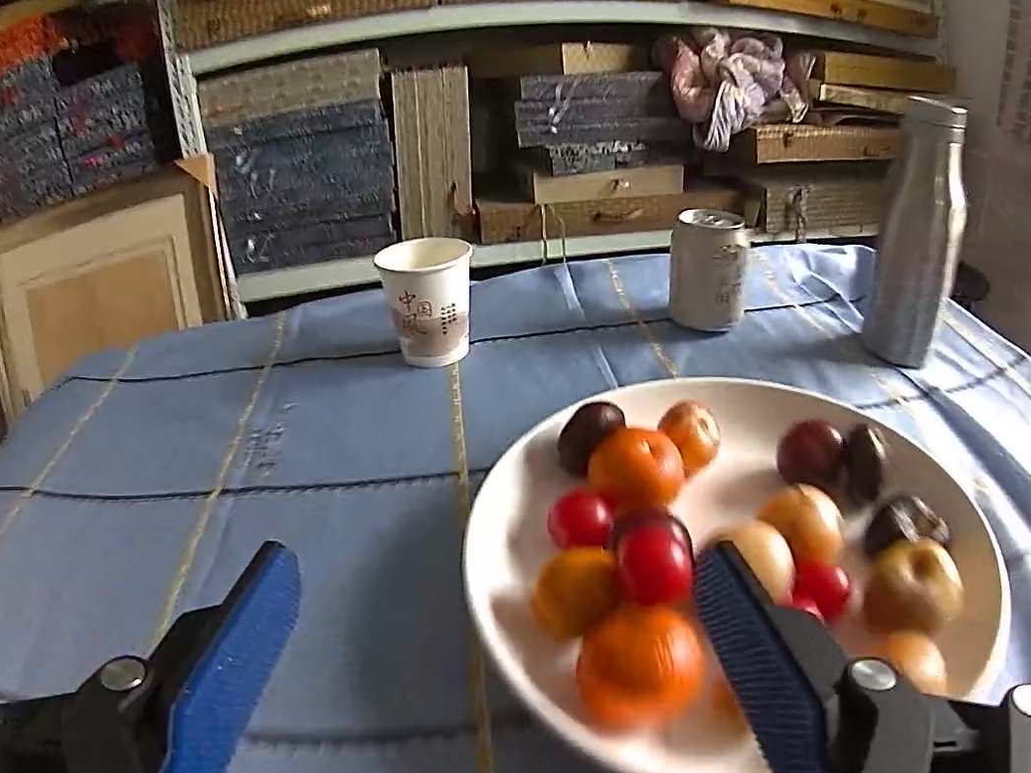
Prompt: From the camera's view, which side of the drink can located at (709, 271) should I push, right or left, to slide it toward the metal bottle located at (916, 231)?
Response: Left.

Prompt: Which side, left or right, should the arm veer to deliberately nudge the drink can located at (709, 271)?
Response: Right.

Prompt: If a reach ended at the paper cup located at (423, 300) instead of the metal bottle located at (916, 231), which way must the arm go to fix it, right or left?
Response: Right.

